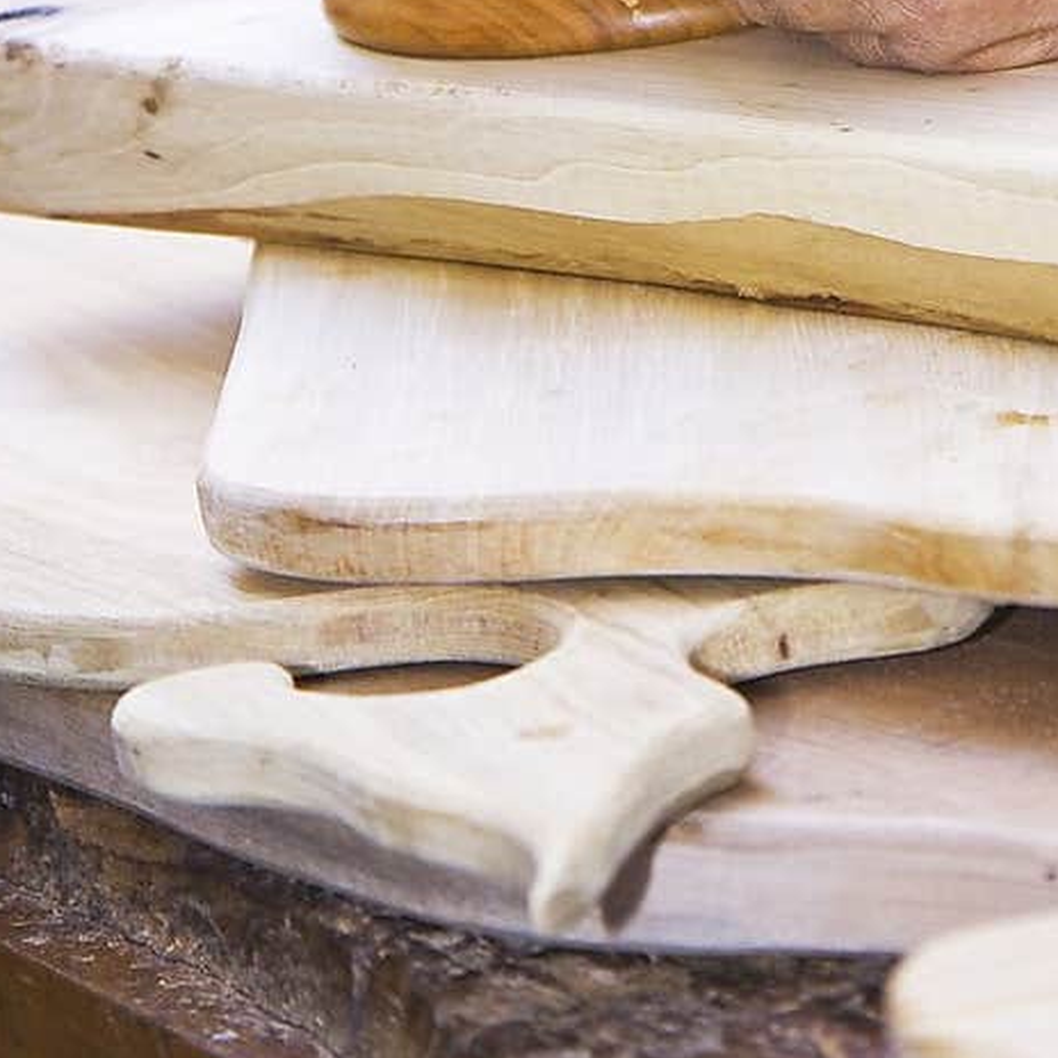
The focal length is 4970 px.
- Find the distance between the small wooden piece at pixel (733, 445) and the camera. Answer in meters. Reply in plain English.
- The distance between the lens and the small wooden piece at pixel (733, 445) is 1.176 m.
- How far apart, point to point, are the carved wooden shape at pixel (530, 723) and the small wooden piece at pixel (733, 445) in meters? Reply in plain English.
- The direct distance between the carved wooden shape at pixel (530, 723) and the small wooden piece at pixel (733, 445) works out to 0.097 m.
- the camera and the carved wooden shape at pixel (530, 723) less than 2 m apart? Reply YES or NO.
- YES
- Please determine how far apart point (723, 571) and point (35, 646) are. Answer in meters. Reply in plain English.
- Straight-line distance, point (723, 571) to point (35, 646): 0.174 m.
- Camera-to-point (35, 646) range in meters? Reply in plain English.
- Seen from the camera, point (35, 646) lies at a depth of 1.200 m.
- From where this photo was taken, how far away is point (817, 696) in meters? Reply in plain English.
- The z-distance from the camera to point (817, 696) is 1.174 m.
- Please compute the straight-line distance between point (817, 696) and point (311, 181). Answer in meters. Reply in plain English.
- distance from point (817, 696) to point (311, 181) is roughly 0.226 m
